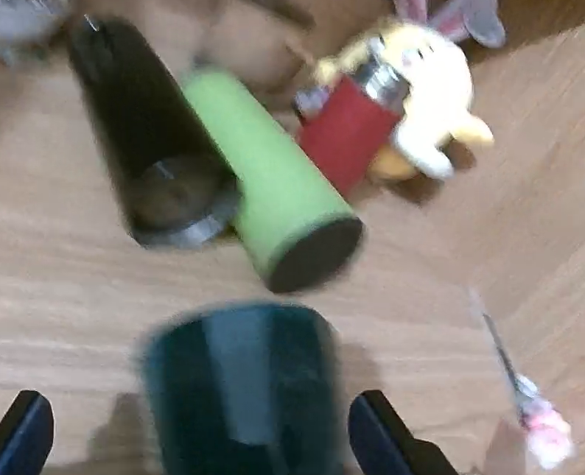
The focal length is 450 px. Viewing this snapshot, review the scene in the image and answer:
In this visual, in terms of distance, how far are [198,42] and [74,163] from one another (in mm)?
266

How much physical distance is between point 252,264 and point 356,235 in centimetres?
6.6

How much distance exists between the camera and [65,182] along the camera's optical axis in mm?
237

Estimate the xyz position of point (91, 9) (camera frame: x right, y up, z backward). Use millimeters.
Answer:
(-190, 238, -384)

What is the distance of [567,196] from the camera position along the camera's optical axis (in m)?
0.379

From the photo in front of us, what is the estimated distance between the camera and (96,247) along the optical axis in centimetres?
21.5

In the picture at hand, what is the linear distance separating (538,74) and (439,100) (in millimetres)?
129

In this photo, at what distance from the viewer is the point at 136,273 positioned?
0.219 m

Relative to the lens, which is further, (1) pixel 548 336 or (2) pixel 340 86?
(1) pixel 548 336

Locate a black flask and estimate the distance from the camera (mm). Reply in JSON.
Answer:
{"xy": [150, 141], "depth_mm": 217}

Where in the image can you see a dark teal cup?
(249, 449)

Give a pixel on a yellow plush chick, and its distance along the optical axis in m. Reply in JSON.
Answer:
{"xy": [430, 90], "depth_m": 0.421}

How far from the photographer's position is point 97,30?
0.293 m

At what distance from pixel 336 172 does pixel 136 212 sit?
0.553 feet

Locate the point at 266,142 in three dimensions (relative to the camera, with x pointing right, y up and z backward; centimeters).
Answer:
(-1.5, 5.8, -27.3)

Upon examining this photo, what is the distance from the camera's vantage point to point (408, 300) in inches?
14.03

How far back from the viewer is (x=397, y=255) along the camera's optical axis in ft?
1.315

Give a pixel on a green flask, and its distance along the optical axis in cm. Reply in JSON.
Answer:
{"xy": [268, 169], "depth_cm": 25.8}

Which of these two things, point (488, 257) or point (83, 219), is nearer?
point (83, 219)

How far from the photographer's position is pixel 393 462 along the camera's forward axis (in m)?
0.085

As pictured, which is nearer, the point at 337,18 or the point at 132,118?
the point at 132,118

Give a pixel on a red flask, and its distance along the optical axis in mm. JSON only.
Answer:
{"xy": [348, 124], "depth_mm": 318}
